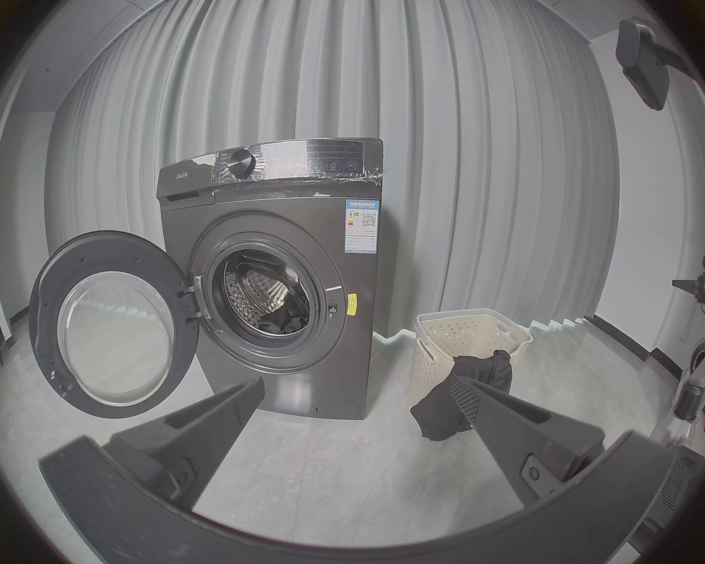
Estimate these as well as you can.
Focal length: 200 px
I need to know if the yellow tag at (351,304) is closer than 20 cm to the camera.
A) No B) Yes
A
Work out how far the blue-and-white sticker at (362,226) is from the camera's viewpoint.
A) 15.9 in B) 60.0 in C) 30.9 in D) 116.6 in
A
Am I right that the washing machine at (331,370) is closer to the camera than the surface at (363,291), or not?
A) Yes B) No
B
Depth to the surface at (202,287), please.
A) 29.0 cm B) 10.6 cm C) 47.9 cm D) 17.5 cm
C
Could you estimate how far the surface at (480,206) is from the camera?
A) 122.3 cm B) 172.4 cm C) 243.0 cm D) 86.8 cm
D
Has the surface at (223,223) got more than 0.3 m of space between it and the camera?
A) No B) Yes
B
